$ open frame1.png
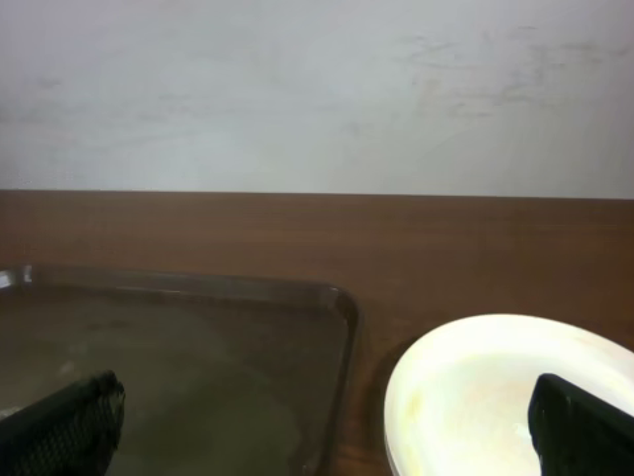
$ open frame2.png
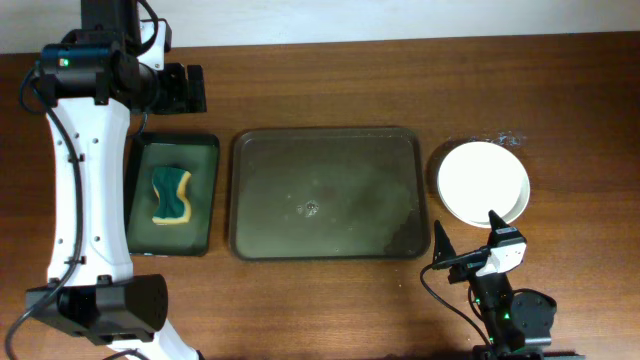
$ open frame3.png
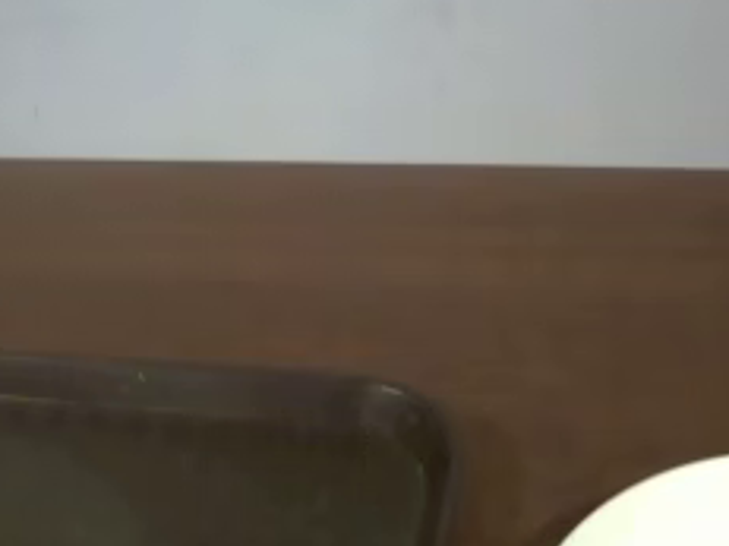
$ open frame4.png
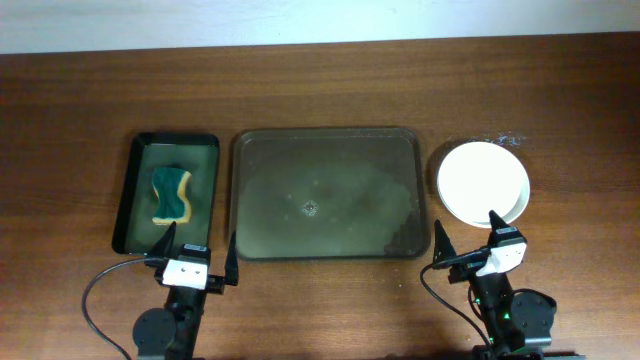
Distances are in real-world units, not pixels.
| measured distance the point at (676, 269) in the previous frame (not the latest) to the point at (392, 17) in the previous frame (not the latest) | 0.22 m. |
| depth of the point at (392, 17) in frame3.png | 0.60 m. |
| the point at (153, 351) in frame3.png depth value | 0.47 m. |
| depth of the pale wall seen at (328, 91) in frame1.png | 0.57 m. |
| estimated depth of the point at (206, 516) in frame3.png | 0.37 m. |
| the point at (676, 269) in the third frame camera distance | 0.50 m. |
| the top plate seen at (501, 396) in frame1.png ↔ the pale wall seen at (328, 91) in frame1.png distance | 0.43 m. |
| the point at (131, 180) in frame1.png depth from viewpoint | 0.70 m. |
